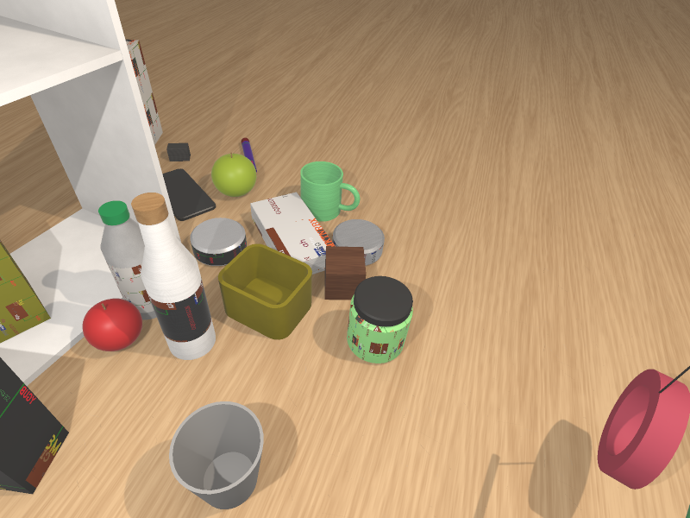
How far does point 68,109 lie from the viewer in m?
0.57

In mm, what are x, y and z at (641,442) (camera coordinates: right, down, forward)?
(253, 156, 363)

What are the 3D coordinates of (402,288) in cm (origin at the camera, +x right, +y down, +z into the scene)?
(7.2, 3.7, 53.4)

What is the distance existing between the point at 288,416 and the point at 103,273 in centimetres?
35.9

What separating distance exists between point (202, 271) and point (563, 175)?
2.549 ft

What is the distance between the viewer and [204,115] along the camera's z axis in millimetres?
1019

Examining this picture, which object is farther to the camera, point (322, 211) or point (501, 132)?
point (501, 132)

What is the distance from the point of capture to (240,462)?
46.0cm

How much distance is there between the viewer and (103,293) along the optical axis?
60.5 cm

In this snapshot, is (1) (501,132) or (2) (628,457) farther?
(1) (501,132)

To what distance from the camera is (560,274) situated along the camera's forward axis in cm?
70.8

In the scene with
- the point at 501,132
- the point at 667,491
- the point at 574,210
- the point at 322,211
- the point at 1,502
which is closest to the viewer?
the point at 1,502

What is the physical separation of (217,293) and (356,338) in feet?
0.75

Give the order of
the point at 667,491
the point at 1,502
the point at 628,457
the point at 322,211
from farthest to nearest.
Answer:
the point at 322,211
the point at 667,491
the point at 1,502
the point at 628,457

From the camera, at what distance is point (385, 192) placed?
84.0 centimetres

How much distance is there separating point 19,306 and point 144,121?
0.28m

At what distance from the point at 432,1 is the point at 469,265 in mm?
1697

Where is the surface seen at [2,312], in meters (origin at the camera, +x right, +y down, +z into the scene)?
(-0.417, 0.066, 0.517)

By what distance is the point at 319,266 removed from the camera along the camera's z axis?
0.66m

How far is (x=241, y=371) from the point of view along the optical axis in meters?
0.54

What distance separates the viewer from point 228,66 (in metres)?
1.24

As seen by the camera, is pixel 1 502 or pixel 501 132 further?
pixel 501 132

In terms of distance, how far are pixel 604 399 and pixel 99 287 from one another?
2.311 ft
